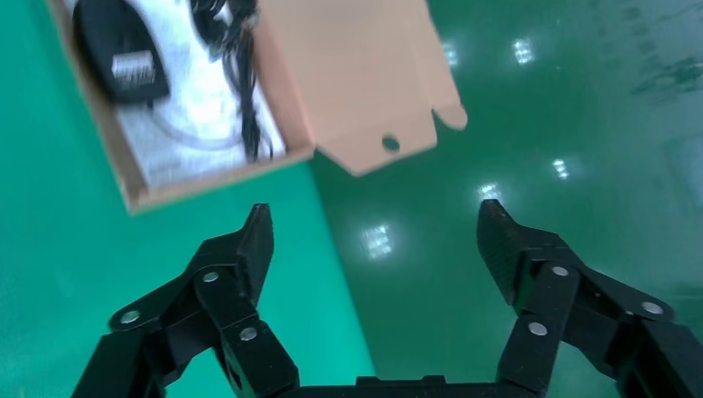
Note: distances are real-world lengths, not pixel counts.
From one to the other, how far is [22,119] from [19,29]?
0.079 m

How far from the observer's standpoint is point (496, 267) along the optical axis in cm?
13.5

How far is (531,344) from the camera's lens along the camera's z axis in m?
0.081

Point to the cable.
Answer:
[232,31]

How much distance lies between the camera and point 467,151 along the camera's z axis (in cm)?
51.2

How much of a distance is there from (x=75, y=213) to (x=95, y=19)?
16.8cm

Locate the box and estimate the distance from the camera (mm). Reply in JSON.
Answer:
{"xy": [144, 193], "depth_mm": 353}

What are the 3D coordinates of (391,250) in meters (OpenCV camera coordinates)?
(0.047, 0.061, 0.468)

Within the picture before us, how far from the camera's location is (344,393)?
0.070 metres

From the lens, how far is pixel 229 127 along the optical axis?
40.1 centimetres

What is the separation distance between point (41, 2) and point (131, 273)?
25.1 cm

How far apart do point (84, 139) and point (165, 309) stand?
32.1 cm

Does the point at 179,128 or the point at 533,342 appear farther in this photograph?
the point at 179,128

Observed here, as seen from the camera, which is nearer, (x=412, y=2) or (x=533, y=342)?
(x=533, y=342)

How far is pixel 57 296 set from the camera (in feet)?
1.037

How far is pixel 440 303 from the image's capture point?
482 mm

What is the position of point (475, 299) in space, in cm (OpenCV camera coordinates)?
(15.5, 12.6, 49.7)

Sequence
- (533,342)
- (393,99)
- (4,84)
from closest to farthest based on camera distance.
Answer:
(533,342)
(4,84)
(393,99)

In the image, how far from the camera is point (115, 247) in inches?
13.58
